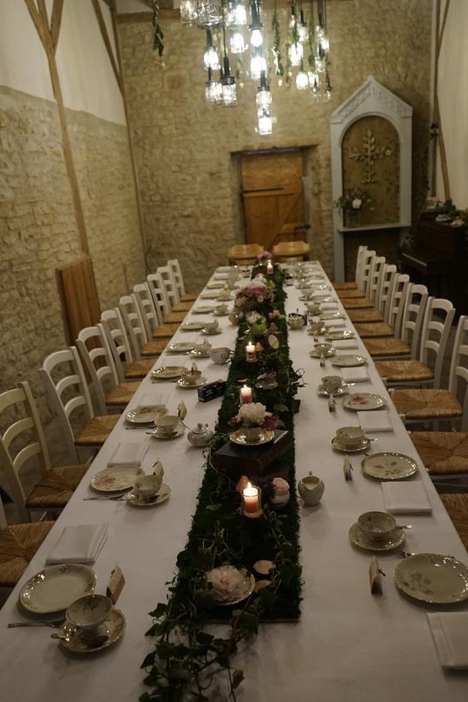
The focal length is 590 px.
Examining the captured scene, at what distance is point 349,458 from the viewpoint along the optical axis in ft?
8.13

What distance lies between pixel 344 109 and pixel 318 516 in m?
8.49

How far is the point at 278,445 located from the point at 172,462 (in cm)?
56

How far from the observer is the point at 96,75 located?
26.4 feet

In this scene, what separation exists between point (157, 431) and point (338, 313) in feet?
8.48

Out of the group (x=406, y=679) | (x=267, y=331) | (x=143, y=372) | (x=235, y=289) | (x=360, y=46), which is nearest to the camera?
(x=406, y=679)

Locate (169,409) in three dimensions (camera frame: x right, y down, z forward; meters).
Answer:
(-0.35, 0.32, 3.22)

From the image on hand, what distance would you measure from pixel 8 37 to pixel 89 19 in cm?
315

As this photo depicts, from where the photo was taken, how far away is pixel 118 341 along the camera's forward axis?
323 inches

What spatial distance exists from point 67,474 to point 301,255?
641 cm

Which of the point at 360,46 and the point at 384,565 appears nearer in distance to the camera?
the point at 384,565

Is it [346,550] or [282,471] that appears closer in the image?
[346,550]

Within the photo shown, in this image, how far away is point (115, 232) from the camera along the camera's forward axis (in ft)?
27.3

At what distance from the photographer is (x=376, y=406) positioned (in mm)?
2962

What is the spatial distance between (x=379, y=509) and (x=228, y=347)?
7.84 ft

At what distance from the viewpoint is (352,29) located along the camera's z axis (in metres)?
9.15

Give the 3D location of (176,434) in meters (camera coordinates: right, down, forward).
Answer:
(-0.28, 0.41, 2.85)

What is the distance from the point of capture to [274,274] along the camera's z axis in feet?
20.8

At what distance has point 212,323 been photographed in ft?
16.0

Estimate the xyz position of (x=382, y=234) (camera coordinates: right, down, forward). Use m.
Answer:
(2.47, -1.94, 9.85)

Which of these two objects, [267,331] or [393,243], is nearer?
[267,331]

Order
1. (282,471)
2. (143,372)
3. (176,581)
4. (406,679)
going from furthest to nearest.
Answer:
(143,372) > (282,471) > (176,581) > (406,679)

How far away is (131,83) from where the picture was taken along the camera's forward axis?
31.0 feet
